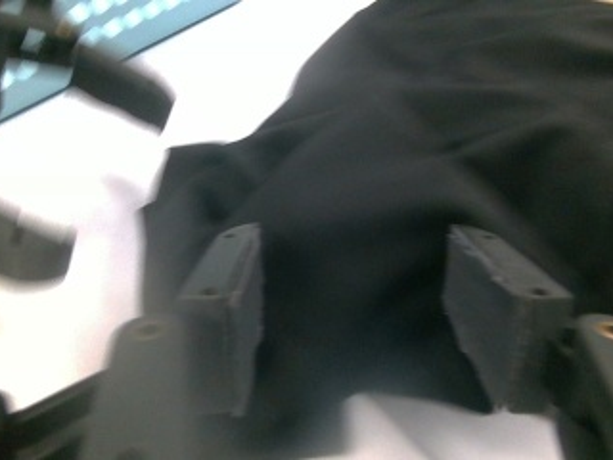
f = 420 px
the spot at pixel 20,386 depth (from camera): 16.1 cm
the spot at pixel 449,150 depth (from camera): 16.8 cm
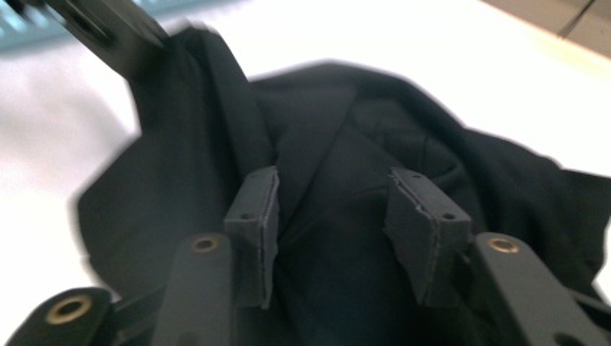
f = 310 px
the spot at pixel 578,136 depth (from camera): 22.1 cm
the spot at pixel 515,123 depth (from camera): 22.7 cm
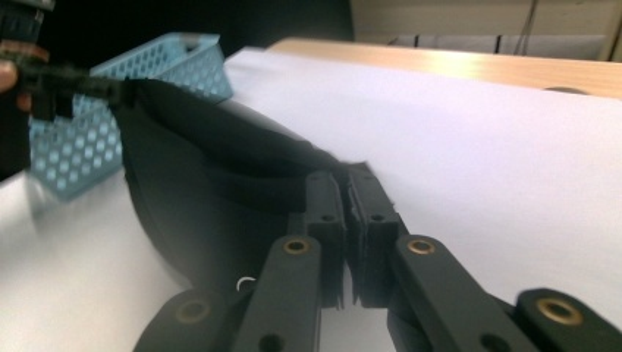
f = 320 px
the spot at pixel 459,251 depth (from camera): 20.2 cm
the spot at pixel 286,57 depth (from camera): 55.2 cm
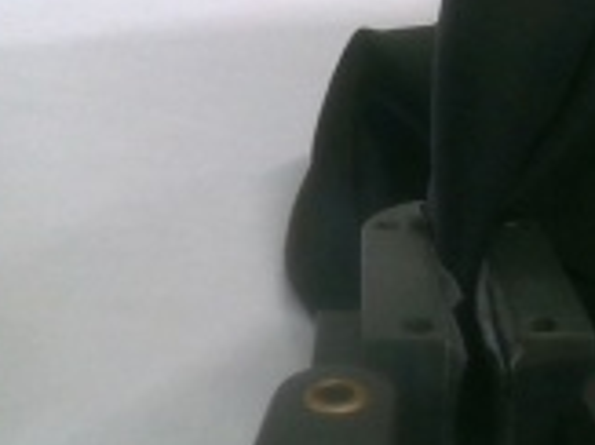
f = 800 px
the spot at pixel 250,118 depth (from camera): 20.5 cm
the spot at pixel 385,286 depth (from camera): 9.1 cm
